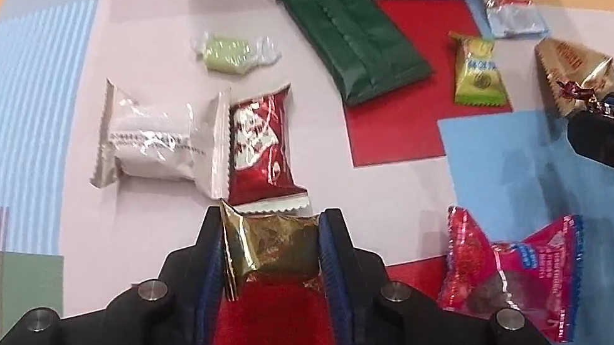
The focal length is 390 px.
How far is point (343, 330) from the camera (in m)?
0.070
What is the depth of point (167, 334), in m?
0.065
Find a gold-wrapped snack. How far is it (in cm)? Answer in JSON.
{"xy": [274, 248], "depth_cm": 10.5}
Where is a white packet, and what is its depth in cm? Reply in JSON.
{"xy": [152, 144], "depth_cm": 15.9}
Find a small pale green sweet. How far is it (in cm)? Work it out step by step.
Pixel: (233, 54)
Edge pixels: (195, 52), (280, 58)
Size in the image = √((280 − 195)² + (58 − 52)²) = 85 px
Physical size ≈ 4.6 cm
Distance from the camera = focal length × physical size / size in the image = 390 × 4.6 / 85 = 21.1 cm
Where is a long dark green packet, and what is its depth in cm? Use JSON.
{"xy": [354, 37], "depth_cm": 20.1}
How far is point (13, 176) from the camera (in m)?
0.182
